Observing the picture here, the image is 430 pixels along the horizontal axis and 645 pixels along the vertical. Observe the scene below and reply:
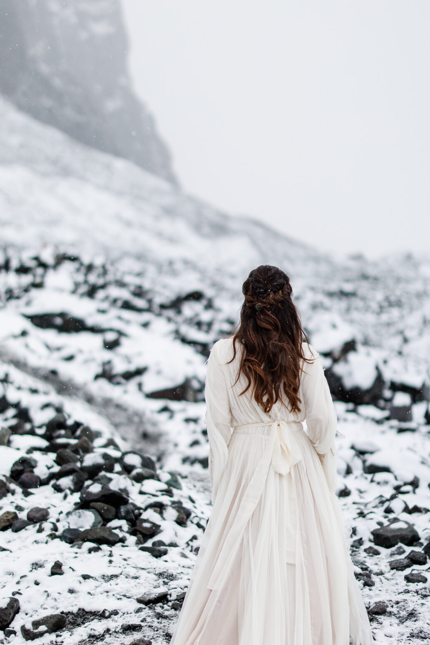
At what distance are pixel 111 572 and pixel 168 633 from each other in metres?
0.71

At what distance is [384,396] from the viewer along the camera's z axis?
26.6 feet

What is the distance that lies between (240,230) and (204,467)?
13462 mm

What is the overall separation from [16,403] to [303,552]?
4.79m

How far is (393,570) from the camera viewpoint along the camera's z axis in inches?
155

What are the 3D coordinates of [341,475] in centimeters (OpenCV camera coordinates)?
(115, 140, 597)

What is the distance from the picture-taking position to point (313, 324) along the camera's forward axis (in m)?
10.5

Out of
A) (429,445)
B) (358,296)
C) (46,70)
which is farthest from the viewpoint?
(46,70)

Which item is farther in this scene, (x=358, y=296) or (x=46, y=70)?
(x=46, y=70)

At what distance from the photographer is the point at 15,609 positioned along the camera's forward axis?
3360mm

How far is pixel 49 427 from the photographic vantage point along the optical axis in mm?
6073

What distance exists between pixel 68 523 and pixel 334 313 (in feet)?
27.1

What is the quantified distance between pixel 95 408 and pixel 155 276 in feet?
20.2

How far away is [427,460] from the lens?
6332 mm

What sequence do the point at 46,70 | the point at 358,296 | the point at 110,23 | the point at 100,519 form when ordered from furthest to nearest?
the point at 110,23, the point at 46,70, the point at 358,296, the point at 100,519

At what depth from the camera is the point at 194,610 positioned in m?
2.60

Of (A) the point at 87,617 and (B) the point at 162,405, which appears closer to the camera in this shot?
(A) the point at 87,617

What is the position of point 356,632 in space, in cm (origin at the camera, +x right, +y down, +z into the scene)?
(63, 137, 286)

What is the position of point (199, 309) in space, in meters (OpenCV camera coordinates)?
(-0.27, -0.21, 11.36)

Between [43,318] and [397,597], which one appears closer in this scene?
[397,597]

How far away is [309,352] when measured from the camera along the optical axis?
2.77m

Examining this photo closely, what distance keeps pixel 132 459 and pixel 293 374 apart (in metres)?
2.86

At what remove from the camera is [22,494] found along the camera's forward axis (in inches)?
182
